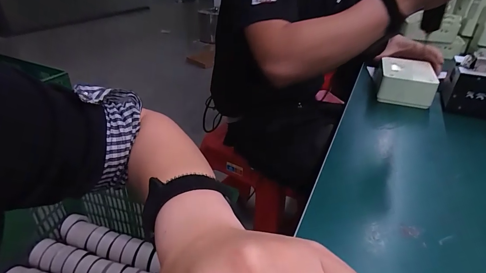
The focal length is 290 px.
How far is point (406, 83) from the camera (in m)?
0.62
